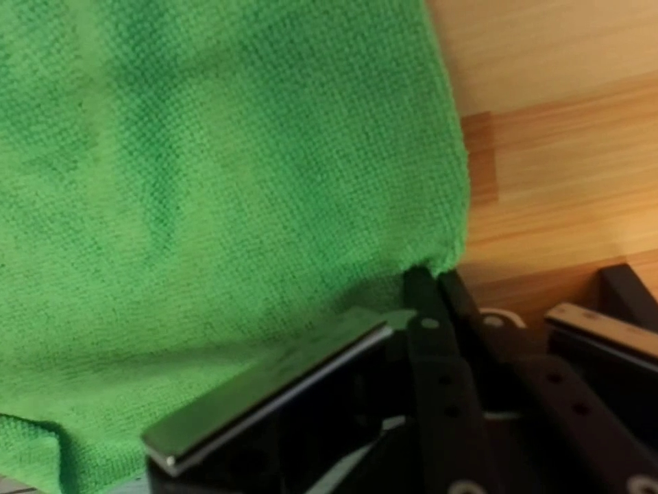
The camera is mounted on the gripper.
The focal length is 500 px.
Prompt: The bench at (617, 158) is how far from the camera in centimeters? Number only.
Response: 15.1

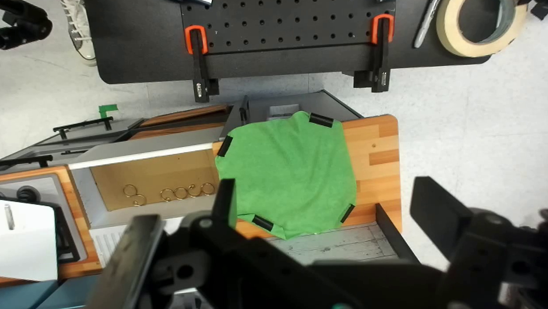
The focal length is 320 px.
Prompt: The orange-and-black clamp at (201, 71) is how far from the camera in centimeters? Number only.
Response: 48.3

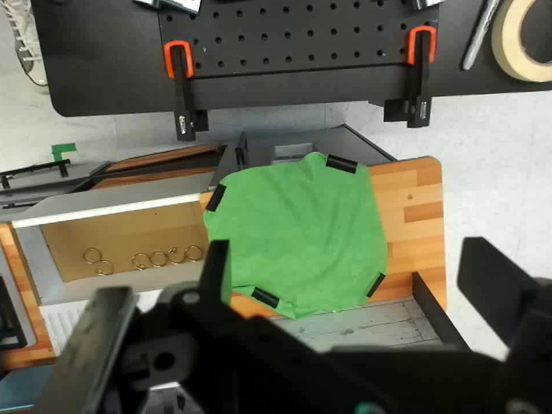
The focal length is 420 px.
Prompt: Pixel (477, 22) is how far from the camera in centimeters? Number only.
Response: 49.7

